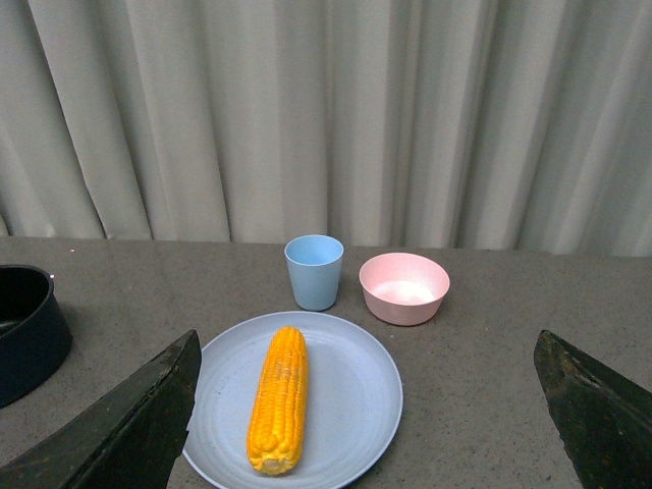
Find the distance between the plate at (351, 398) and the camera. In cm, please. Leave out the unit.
42.3

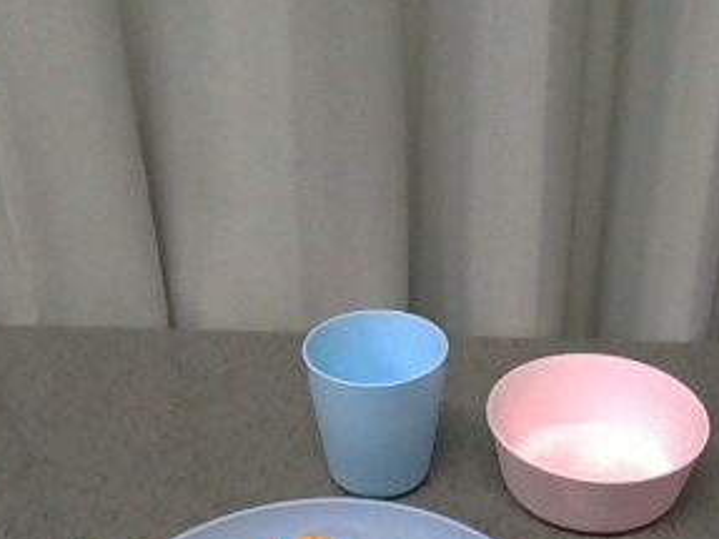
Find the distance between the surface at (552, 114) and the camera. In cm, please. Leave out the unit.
63.6

